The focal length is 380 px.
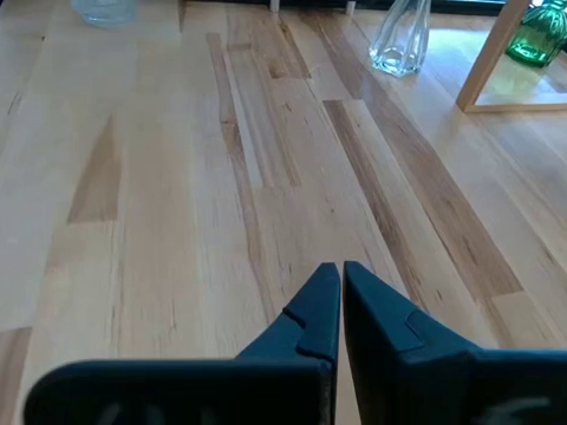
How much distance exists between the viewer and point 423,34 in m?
0.416

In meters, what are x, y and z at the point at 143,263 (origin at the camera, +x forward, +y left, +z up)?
(0.244, 0.087, -0.032)

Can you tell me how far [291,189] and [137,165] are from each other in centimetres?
11.9

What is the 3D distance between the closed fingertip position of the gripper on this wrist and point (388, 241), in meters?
0.178

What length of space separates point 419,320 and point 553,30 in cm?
57.3

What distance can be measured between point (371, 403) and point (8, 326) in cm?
21.6

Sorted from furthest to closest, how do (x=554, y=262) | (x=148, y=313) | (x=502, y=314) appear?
(x=554, y=262), (x=502, y=314), (x=148, y=313)

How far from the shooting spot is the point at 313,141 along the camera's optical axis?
340 millimetres

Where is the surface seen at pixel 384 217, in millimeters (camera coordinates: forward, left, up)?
(290, -78, -4)

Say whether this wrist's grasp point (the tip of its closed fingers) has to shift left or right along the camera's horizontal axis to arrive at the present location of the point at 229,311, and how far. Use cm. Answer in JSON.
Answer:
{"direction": "left", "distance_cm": 4.8}

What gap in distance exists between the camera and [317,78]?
408mm

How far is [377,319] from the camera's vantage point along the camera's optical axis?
0.069 m

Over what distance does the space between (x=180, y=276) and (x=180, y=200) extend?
6.4 cm

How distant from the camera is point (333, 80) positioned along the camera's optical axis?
0.411 meters

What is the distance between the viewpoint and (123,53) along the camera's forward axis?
397mm

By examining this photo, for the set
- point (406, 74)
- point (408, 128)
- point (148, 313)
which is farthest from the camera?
point (406, 74)

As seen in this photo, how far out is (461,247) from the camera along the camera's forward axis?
10.98 inches

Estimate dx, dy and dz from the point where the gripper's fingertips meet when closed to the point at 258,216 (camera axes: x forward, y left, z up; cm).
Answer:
(17.0, 3.4, 1.6)

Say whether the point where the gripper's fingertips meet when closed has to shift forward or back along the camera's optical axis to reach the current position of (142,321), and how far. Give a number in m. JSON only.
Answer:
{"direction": "forward", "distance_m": 0.112}

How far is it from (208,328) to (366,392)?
0.160m

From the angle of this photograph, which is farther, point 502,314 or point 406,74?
point 406,74

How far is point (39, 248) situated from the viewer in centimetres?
24.4

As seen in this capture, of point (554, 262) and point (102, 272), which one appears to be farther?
point (554, 262)

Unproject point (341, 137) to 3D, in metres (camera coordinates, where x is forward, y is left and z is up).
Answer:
(0.349, -0.054, 0.069)

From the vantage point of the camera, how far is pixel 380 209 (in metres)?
0.295

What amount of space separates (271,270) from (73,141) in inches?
7.57

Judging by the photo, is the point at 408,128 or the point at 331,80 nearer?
the point at 408,128
